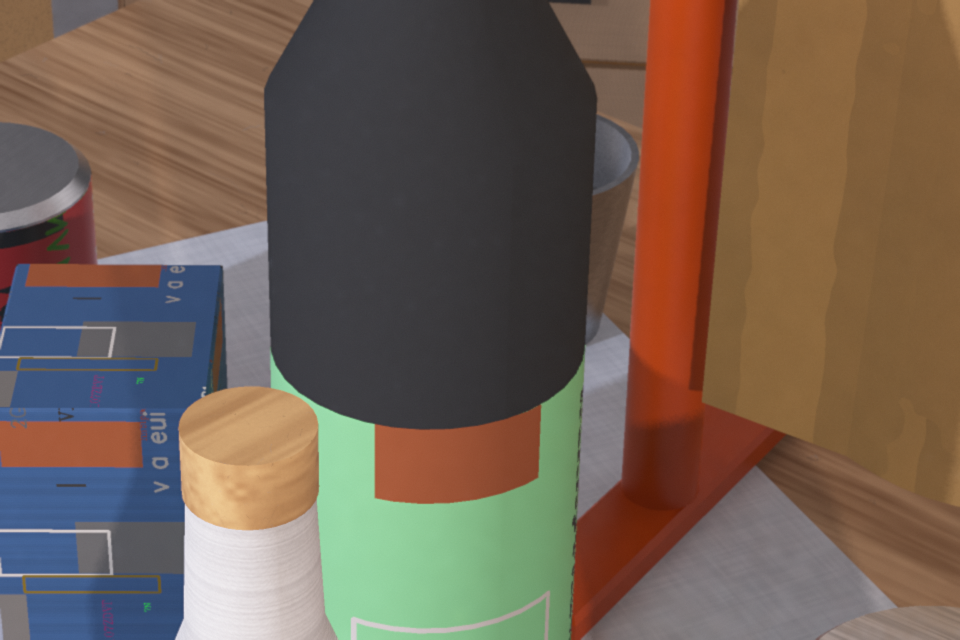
Question: What's the camera's distance to the spot at (721, 24) in centimetres? A rough figure will do.
Answer: 82 cm

Question: Estimate the true distance between the spot at (298, 604) and the spot at (751, 396). (in centimetres) A rough figure will do.
Answer: 30 cm

Question: What distance separates the spot at (690, 286) from the camera in centimetres? A rough figure will do.
Answer: 87 cm

Question: What depth does the camera see the spot at (212, 77) at in centimetres? A rough figure will do.
Answer: 121 cm

Question: Figure out the depth difference between the spot at (751, 396) and the closer spot at (304, 597)
(in centimetres) A rough figure will do.
Answer: 27 cm

Question: The spot at (182, 382) or the spot at (298, 604): which one is farther away from the camera?
Answer: the spot at (182, 382)

Question: What's the as-the-crow-flies distance from the spot at (721, 24) to the spot at (304, 597) in centimetres? A rough figure will do.
Answer: 30 cm

Question: Distance of the spot at (212, 77) relative to the spot at (690, 286) in centimetres? A rough figure will do.
Answer: 41 cm

